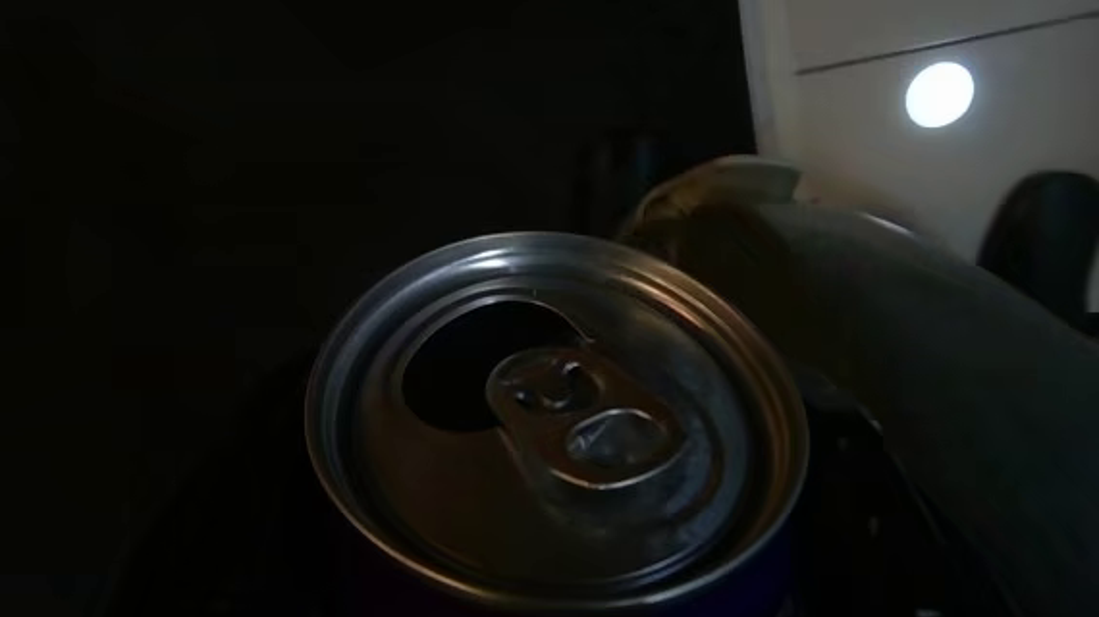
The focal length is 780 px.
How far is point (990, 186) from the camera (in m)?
0.548
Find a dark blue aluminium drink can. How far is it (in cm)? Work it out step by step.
Location: (556, 440)
Edge pixels: (330, 496), (797, 496)
Size in pixels = 797 - 330 = 467 px
Actual size: about 4.1 cm
Depth = focal length * actual size / size in pixels = 780 * 4.1 / 467 = 6.8 cm
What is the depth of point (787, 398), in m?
0.076
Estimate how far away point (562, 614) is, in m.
0.061
